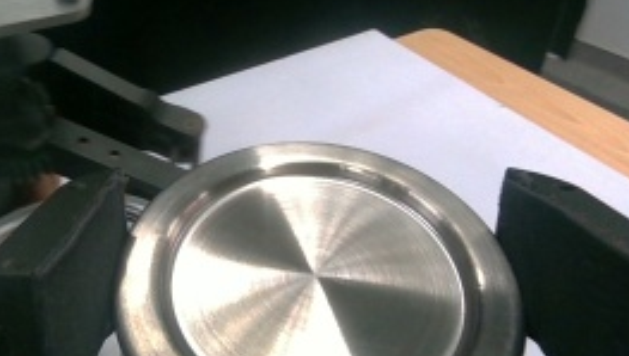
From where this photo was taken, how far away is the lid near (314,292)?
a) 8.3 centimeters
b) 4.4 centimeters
a)
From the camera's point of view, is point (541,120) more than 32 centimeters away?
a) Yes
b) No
a)
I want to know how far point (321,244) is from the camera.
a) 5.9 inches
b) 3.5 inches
b)
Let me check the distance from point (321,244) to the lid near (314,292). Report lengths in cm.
0.9 centimeters.
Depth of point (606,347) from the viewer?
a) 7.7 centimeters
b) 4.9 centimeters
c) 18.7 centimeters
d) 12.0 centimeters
a)
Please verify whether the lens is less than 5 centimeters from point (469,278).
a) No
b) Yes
a)
